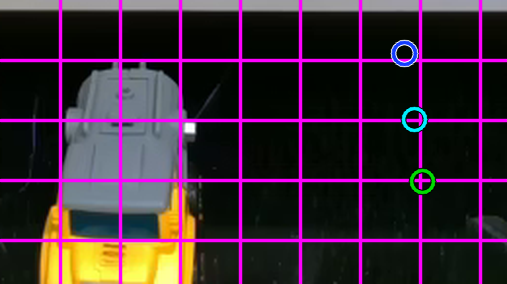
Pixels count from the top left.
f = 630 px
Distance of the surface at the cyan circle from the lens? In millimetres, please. 393 millimeters.
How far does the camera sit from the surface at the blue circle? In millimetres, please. 448 millimeters.
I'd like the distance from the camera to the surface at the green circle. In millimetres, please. 353 millimeters.
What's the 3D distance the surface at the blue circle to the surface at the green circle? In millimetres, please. 125 millimeters.
